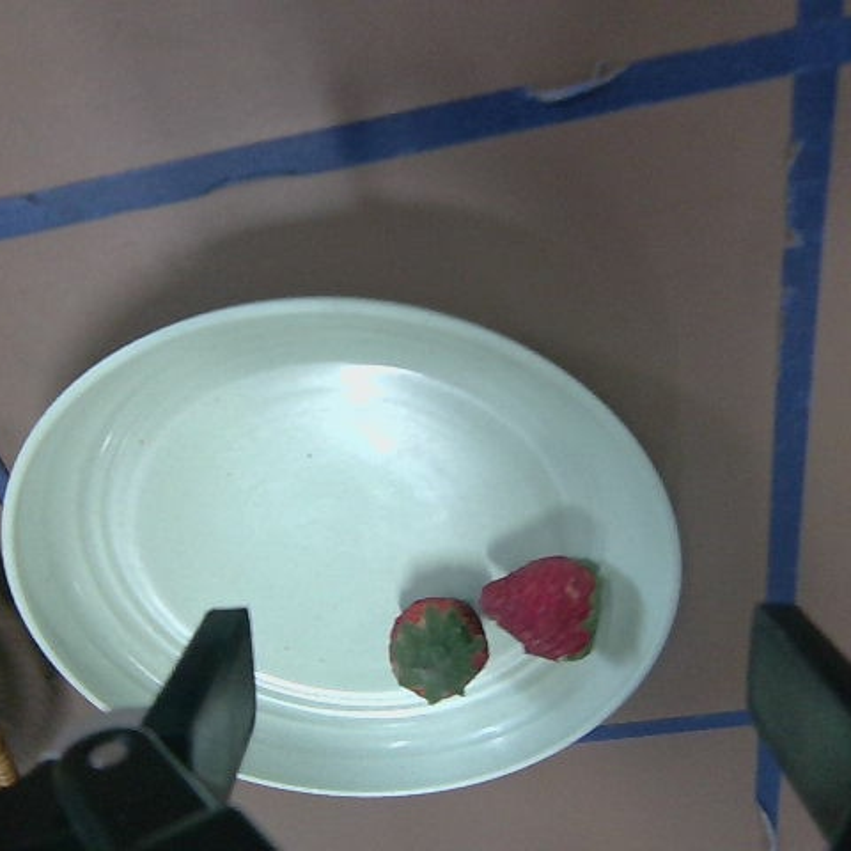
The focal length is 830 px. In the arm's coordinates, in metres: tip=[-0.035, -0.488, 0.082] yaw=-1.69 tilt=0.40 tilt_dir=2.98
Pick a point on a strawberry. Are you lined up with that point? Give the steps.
Strawberry: at (545, 603)
Where the gripper would land: (490, 406)
Gap right in the picture ≈ 0.017 m
Gap up in the picture ≈ -0.066 m
Picture right, in the arm's axes = (cos(yaw), sin(yaw)) = (cos(-1.69), sin(-1.69)) = (-0.119, -0.993)
Picture up, in the arm's axes = (-sin(yaw), cos(yaw)) = (0.993, -0.119)
Move = gap right × picture right + gap up × picture up = 0.017 × (-0.119, -0.993) + (-0.066) × (0.993, -0.119) = (-0.068, -0.009) m
Goal = tip + move = (-0.035, -0.488) + (-0.068, -0.009) = (-0.103, -0.497) m
Length of the move = √((-0.068)² + (-0.009)²) = 0.069 m
Lined up (within 0.02 m)? 0.069 ≥ 0.02, so no
